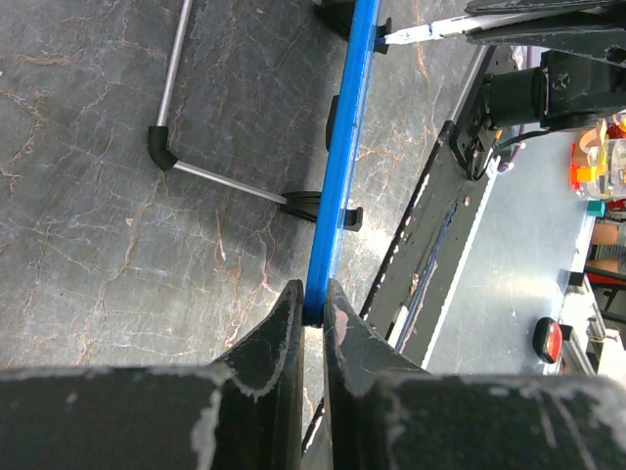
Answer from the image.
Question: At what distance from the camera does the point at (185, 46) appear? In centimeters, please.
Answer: 25.4

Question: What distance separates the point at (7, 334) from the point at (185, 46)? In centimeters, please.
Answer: 18.3

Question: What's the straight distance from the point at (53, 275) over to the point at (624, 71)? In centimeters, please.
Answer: 49.5

